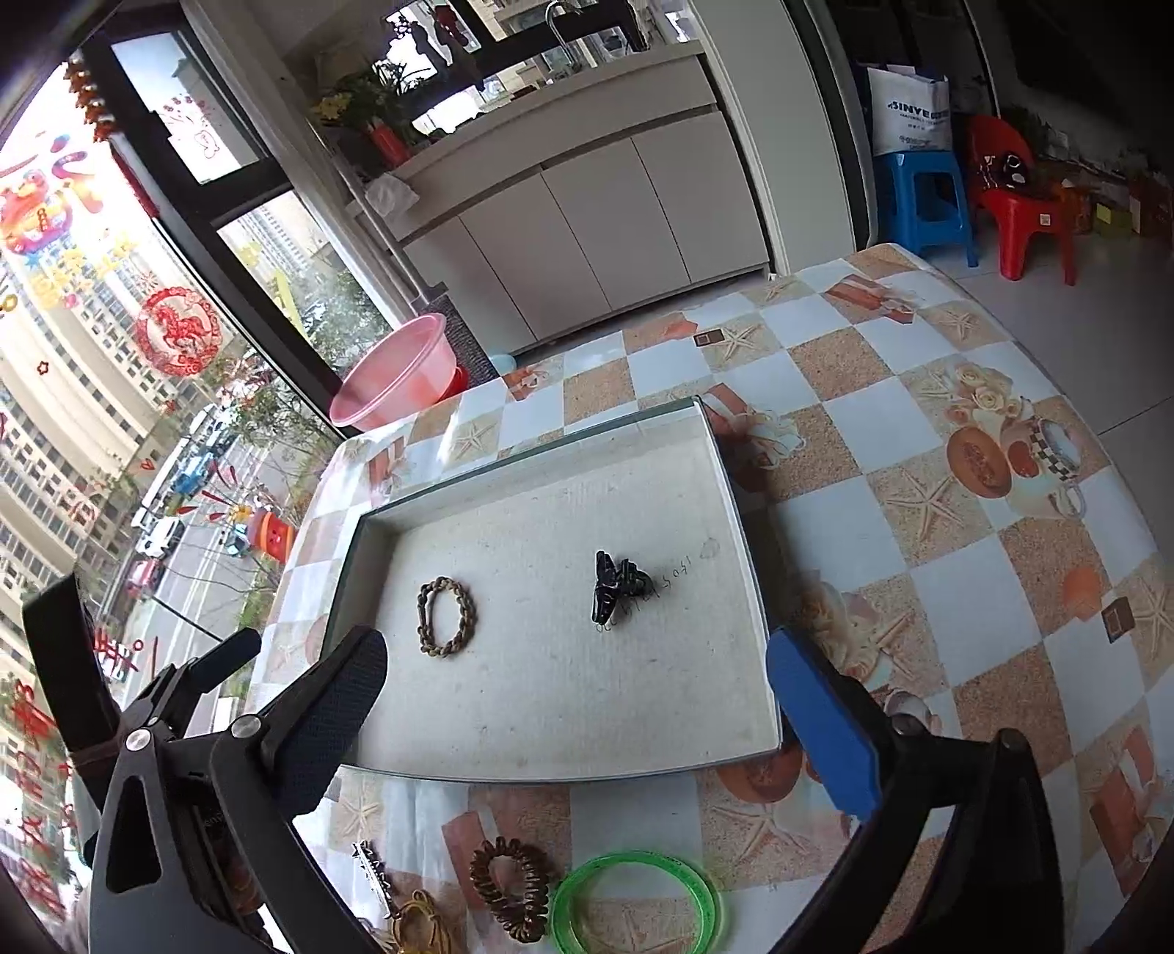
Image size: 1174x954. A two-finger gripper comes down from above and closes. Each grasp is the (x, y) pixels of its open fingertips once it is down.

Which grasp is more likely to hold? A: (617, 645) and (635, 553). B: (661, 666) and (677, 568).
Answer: A

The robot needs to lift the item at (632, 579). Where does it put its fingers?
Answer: [[584, 593], [663, 587]]

